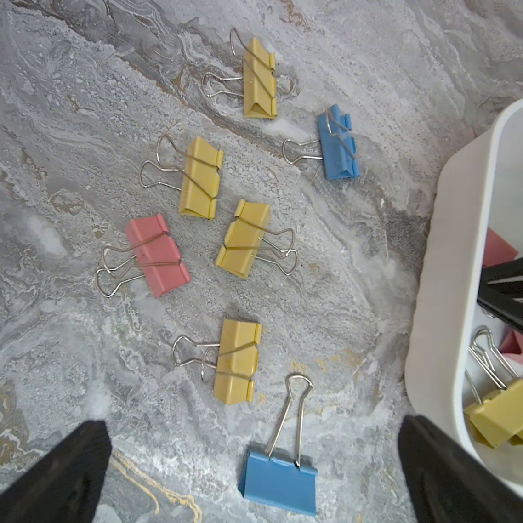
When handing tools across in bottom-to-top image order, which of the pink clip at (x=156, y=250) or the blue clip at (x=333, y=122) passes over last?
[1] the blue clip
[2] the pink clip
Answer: 1
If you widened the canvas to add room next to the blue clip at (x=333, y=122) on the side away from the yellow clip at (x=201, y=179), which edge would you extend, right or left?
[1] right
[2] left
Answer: 1
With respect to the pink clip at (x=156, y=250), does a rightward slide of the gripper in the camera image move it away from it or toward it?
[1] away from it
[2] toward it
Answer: 1
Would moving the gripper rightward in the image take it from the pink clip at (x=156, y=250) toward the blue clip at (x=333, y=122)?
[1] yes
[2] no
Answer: 1
